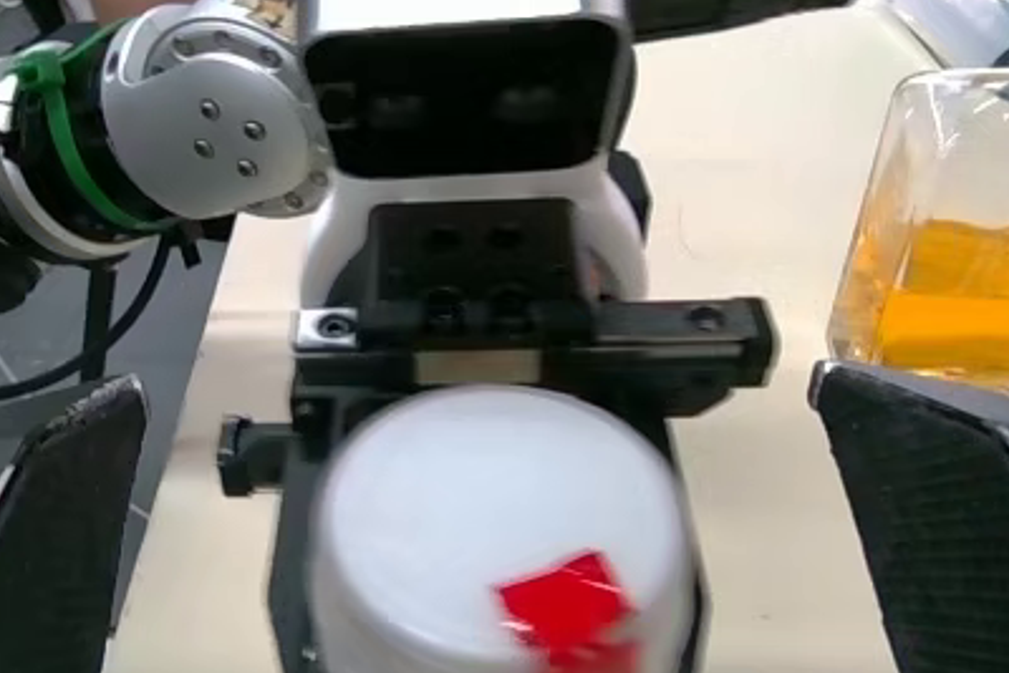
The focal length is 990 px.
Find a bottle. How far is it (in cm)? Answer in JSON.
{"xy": [503, 573], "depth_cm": 8.5}
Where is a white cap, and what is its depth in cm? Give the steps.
Pixel: (465, 492)
Opposite edges: (311, 582), (692, 582)
Apparent size = 692 - 311 = 381 px
True size ~ 3.5 cm
Depth = focal length * true size / apparent size = 990 * 3.5 / 381 = 9.1 cm
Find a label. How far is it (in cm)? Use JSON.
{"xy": [566, 611], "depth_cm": 8.2}
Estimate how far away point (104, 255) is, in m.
0.319
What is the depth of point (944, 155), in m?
0.310
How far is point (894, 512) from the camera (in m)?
0.088
